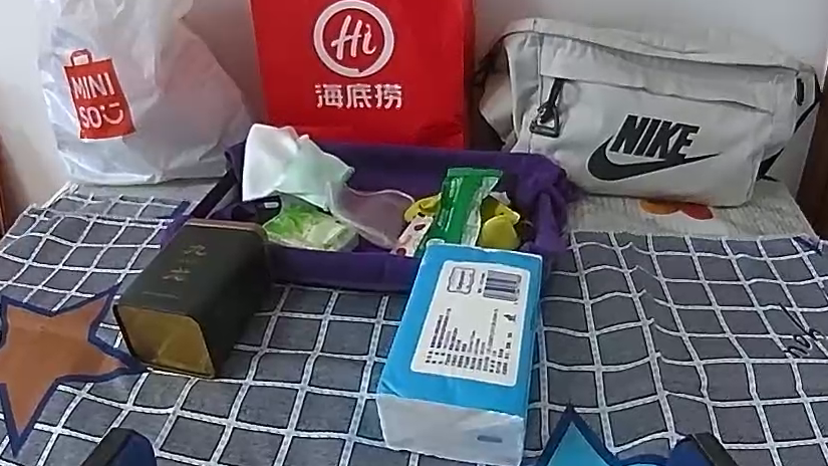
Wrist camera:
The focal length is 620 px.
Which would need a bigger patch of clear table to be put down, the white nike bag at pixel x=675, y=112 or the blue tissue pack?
The white nike bag
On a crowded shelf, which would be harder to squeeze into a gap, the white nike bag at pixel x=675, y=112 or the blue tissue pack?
The white nike bag
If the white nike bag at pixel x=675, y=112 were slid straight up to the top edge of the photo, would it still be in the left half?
No
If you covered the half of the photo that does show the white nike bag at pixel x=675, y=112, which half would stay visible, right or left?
Left
